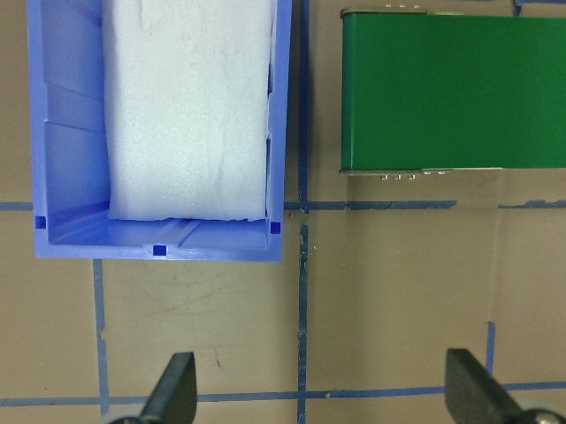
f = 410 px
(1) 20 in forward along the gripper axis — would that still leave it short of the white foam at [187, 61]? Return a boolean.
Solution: False
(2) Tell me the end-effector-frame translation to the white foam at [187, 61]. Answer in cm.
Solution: Left 11.5 cm, then up 18.4 cm, then forward 28.4 cm.
